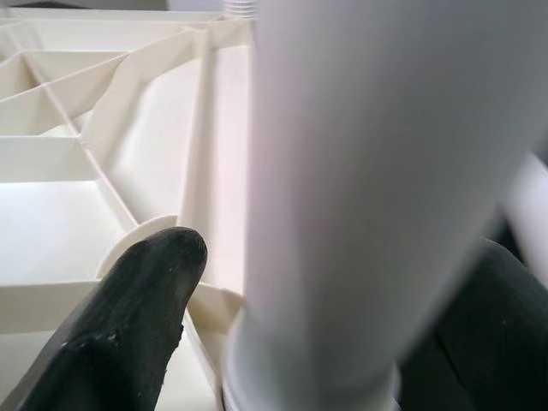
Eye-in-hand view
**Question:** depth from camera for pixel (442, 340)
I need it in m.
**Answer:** The camera is 0.065 m from pixel (442, 340).

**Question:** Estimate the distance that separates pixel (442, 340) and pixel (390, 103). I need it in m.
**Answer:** They're about 0.048 m apart.

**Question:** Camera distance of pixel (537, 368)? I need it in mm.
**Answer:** Estimated at 65 mm.

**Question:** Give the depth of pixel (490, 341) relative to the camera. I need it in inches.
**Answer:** That's 2.4 in.

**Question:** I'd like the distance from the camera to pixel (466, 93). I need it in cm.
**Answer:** Depth: 4.2 cm.

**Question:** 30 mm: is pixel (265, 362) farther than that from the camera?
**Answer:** Yes.

